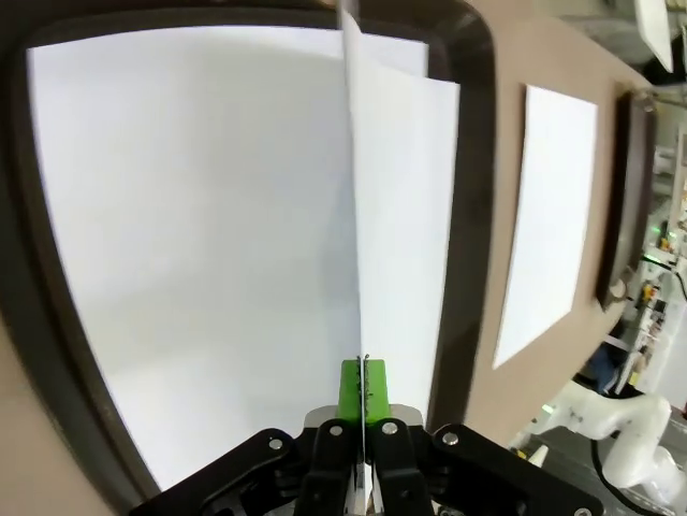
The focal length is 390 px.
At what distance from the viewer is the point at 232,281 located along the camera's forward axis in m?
0.18

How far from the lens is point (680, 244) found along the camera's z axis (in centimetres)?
196.2

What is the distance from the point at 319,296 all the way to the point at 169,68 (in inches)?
5.65

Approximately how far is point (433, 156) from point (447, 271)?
0.296 feet

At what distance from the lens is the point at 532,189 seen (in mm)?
342

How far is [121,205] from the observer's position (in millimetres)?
142

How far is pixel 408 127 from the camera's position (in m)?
0.22

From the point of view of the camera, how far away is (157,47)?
0.13m

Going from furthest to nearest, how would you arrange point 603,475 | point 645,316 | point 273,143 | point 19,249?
point 645,316 → point 603,475 → point 273,143 → point 19,249

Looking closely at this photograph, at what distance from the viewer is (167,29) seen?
127 mm

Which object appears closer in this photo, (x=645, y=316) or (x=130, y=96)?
(x=130, y=96)

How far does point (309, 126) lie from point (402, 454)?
0.508 feet

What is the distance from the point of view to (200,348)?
0.18 metres

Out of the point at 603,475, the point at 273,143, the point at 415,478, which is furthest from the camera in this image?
the point at 603,475

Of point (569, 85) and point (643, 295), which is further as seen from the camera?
point (643, 295)

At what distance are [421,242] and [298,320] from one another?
9.9 cm

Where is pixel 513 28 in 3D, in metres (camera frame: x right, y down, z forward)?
(0.140, -0.208, 0.260)

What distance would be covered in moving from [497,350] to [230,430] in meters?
0.30

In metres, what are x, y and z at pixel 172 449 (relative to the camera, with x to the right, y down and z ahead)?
(-0.100, 0.100, 0.190)

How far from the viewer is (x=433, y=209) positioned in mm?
255

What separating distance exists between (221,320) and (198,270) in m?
0.03

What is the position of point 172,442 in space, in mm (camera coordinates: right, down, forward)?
(-99, 95, 189)
